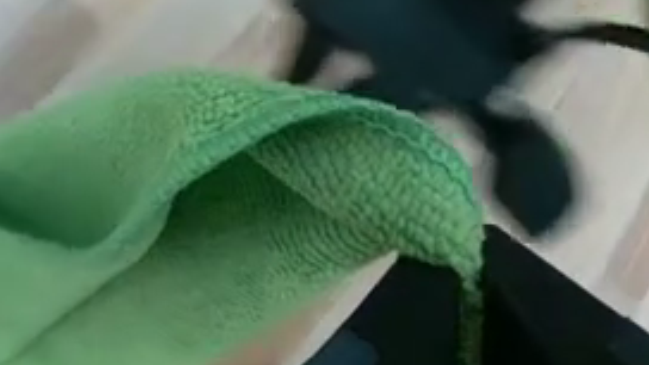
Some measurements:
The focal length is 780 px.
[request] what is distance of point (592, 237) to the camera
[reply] 19.4 inches
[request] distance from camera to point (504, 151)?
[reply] 10.3 inches
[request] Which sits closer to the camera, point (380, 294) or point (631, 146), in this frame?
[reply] Point (380, 294)
